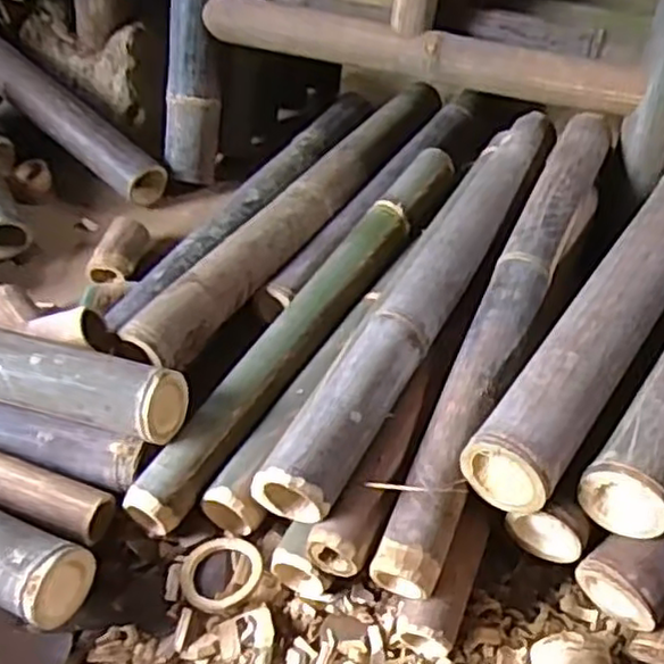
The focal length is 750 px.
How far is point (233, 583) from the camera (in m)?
0.734
